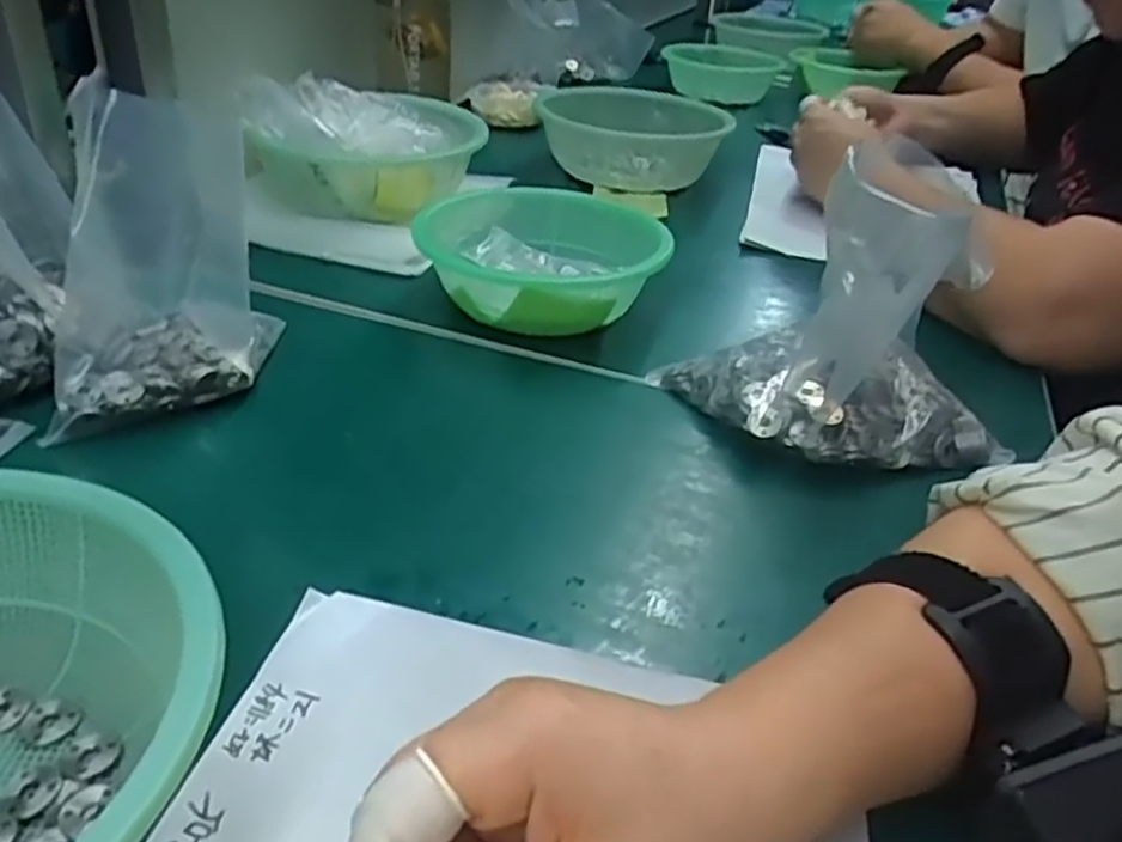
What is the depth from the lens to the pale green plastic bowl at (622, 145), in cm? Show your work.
Edge pixels: (535, 102), (734, 129)
Actual span across the view ≈ 19.7 cm
Span in pixels = √((734 − 535)² + (129 − 102)²) = 201 px
Focal length ≈ 860 px
Distance from the camera = focal length × actual span ÷ span in pixels = 860 × 19.7 ÷ 201 = 84.3 cm
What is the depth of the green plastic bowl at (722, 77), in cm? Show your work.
Edge pixels: (661, 50), (782, 70)
Actual span across the view ≈ 16.5 cm
Span in pixels = √((782 − 661)² + (70 − 50)²) = 123 px
Distance from the camera = focal length × actual span ÷ span in pixels = 860 × 16.5 ÷ 123 = 115.4 cm
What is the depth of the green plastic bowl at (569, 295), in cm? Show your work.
Edge pixels: (412, 234), (673, 254)
Actual span across the view ≈ 17.1 cm
Span in pixels = √((673 − 412)² + (254 − 234)²) = 262 px
Distance from the camera = focal length × actual span ÷ span in pixels = 860 × 17.1 ÷ 262 = 56.1 cm
